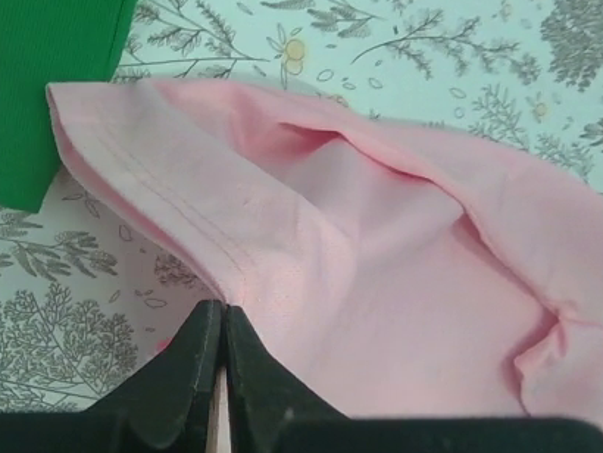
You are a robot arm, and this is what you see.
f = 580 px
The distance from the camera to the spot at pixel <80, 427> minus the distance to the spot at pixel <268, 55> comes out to -265 millimeters.
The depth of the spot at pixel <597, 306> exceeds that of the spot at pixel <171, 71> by 118 millimeters.
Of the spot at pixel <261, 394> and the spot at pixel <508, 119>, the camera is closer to the spot at pixel <261, 394>.
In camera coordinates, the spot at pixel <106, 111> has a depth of 238 millimeters.
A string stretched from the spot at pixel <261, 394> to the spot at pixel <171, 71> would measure 222 millimeters.
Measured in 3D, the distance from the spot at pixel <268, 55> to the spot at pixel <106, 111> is 95 millimeters.
